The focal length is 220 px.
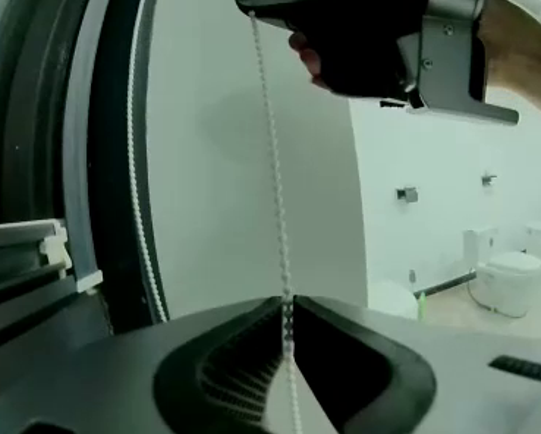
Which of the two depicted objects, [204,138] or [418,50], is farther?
[204,138]

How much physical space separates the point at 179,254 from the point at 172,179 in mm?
83

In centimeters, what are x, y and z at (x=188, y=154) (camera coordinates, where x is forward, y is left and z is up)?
(23.3, 9.2, 6.7)

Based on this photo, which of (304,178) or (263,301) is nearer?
(263,301)

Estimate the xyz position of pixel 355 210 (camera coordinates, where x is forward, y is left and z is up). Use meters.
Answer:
(0.230, -0.092, 0.006)

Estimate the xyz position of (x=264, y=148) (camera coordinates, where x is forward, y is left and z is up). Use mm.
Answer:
(229, 7, 73)

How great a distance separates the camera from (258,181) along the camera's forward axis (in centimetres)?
23.3

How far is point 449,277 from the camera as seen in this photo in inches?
69.41

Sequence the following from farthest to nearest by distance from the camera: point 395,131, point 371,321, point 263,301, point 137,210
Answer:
point 395,131 > point 137,210 > point 263,301 > point 371,321

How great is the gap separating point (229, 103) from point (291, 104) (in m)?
0.069

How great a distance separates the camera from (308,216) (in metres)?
0.233

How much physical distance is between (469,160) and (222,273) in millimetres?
2577

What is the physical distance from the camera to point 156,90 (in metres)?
0.225

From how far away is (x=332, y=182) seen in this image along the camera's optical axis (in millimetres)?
228

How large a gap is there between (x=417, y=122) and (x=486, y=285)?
65.91 inches

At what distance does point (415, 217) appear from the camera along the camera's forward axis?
173.4 centimetres

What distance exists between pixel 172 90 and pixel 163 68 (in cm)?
3.5

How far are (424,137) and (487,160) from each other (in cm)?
88.2

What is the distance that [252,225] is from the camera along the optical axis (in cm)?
23.8

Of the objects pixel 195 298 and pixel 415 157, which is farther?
pixel 415 157

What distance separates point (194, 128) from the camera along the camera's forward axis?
23.0cm

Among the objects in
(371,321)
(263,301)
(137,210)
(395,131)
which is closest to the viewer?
(371,321)

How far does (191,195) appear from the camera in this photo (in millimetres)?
237
